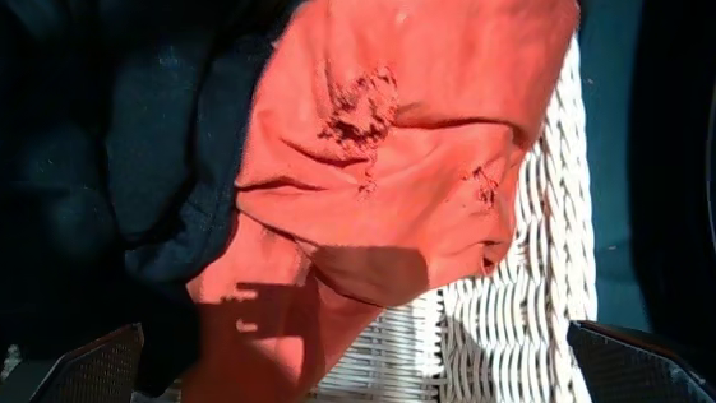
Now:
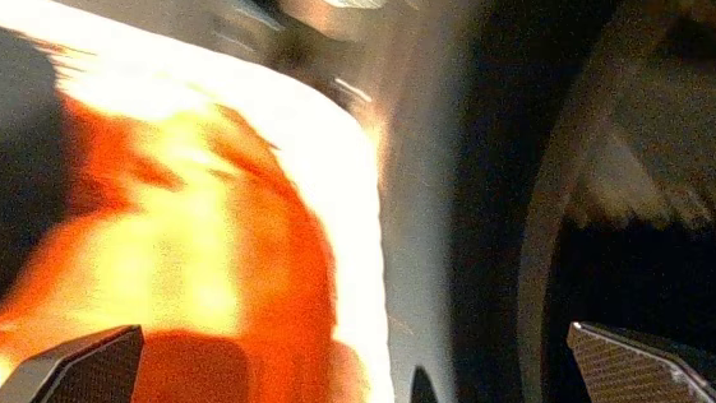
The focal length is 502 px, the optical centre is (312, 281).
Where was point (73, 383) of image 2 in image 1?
on the gripper
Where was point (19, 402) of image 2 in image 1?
on the gripper
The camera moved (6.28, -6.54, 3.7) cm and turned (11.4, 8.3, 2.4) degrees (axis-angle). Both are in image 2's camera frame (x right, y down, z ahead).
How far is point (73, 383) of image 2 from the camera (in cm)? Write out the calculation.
Match in image 1: it moves with the camera, so can't triangulate
Estimated depth ≈ 7.7 cm
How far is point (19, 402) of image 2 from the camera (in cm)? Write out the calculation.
Match in image 1: it moves with the camera, so can't triangulate
Estimated depth ≈ 6.9 cm
